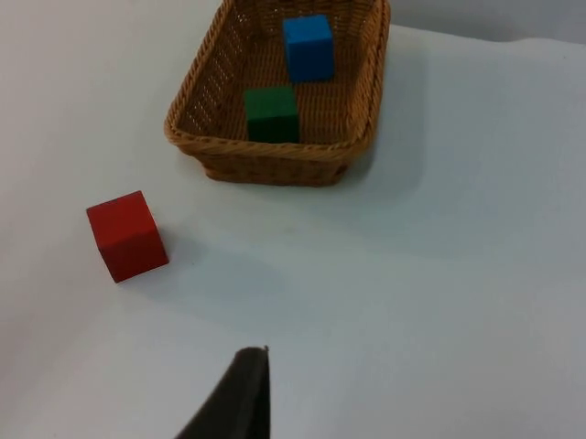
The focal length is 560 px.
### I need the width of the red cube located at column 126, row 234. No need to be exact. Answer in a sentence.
It measures about 49 millimetres.

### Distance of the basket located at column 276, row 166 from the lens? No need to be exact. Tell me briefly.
Looks like 515 millimetres.

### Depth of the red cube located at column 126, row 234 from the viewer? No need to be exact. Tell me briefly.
Depth: 456 millimetres.

